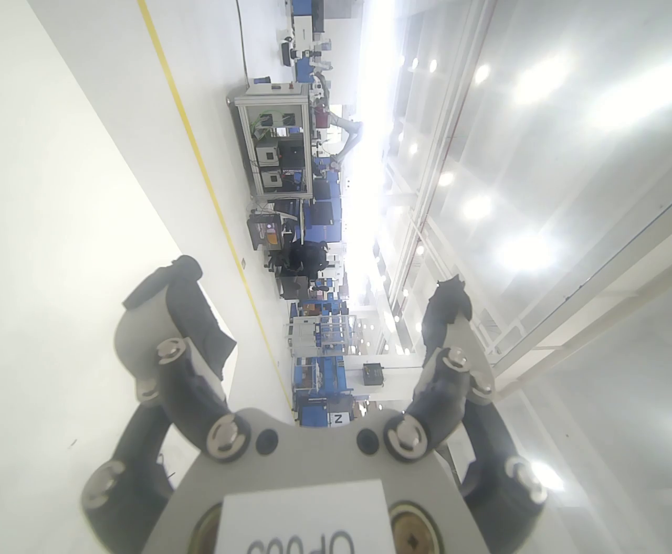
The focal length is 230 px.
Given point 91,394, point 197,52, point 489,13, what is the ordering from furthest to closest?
point 489,13 → point 197,52 → point 91,394

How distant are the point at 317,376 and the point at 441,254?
476.2 centimetres

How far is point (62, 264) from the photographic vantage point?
0.309 metres

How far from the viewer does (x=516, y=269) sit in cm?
438.7

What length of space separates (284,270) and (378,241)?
3.733 m

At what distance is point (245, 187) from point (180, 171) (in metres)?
1.487

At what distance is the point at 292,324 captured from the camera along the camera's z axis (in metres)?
6.280

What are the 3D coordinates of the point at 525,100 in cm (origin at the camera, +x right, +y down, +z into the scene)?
(327.1, -282.2, 378.4)

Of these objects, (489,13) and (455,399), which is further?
(489,13)

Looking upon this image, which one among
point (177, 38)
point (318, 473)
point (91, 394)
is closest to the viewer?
point (318, 473)

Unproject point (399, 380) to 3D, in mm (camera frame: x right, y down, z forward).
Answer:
(2315, 3185, 7075)

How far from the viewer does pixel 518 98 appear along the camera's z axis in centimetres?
388.6

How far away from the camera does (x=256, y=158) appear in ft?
10.182

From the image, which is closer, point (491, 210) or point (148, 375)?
point (148, 375)

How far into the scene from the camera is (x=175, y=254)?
548mm

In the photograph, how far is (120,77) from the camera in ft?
4.095

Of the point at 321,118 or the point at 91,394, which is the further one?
the point at 321,118

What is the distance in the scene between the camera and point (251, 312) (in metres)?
3.249

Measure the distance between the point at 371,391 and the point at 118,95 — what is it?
7.592 m

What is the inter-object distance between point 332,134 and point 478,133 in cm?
319.6

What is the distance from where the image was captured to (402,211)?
6924 millimetres

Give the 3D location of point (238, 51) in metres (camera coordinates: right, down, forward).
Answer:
(-1.087, -2.880, 3.012)

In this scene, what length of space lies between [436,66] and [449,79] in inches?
27.24
